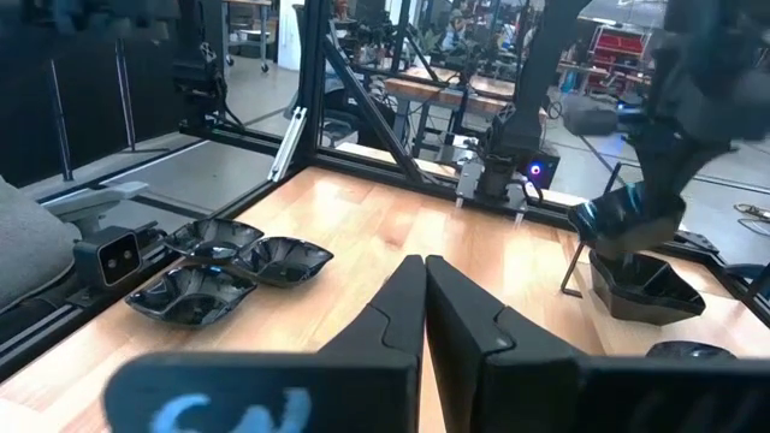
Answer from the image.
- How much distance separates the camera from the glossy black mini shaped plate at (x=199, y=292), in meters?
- 0.354 meters.
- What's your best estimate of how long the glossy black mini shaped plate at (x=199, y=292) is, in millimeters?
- 100 millimeters.
